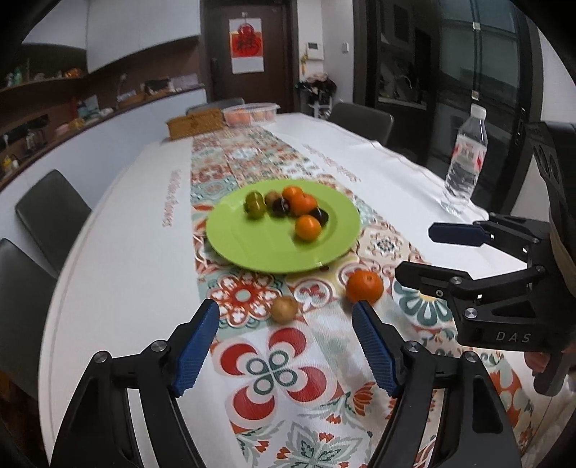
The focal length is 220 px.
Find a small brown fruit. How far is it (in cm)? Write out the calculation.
Pixel: (283, 309)
Edge pixels: (269, 309), (299, 309)
Size in the image = 299 - 269 = 30 px
Actual size: about 2.9 cm
Depth = focal length * actual size / size in the image = 220 * 2.9 / 30 = 21.3 cm
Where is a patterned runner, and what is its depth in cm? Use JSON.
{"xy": [273, 370], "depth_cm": 17.4}
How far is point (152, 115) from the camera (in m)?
1.353
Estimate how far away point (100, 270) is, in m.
0.265
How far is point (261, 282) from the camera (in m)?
0.250
